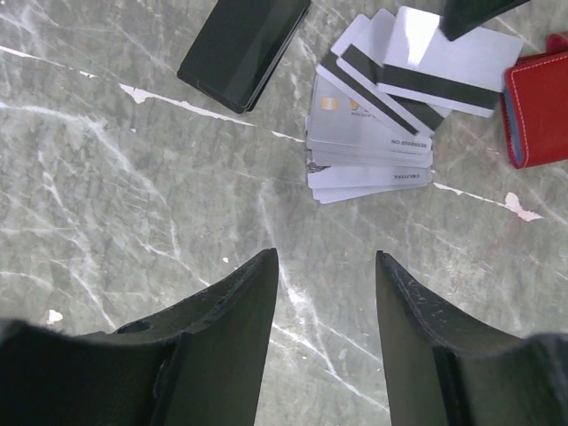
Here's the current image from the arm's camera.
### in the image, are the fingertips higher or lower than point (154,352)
Higher.

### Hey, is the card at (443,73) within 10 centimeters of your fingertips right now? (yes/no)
No.

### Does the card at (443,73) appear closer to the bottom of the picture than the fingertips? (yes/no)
No.

